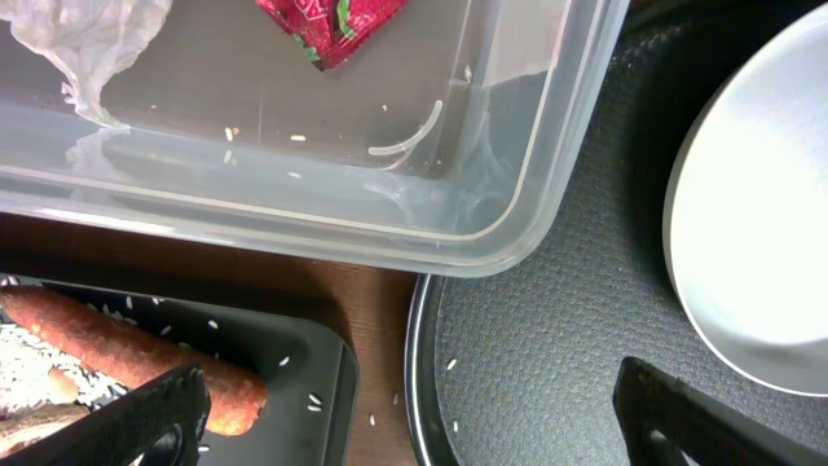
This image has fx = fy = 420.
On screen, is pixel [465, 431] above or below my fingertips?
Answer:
Below
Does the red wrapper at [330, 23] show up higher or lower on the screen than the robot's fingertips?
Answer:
Higher
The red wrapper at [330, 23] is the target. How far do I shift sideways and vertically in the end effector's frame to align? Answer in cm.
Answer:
Left 3.3 centimetres and up 7.4 centimetres
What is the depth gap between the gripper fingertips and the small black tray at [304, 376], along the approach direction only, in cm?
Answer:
8.8 centimetres
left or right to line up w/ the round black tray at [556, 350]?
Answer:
Right
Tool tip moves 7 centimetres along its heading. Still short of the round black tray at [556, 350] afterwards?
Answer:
Yes
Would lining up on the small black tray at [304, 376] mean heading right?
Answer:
No
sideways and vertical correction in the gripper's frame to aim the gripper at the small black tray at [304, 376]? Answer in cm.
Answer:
Left 5.5 centimetres and down 8.6 centimetres
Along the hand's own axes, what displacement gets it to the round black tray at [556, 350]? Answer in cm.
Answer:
Right 7.4 centimetres, down 7.8 centimetres and forward 9.8 centimetres
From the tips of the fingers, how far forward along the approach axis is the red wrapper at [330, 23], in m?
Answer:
0.114 metres
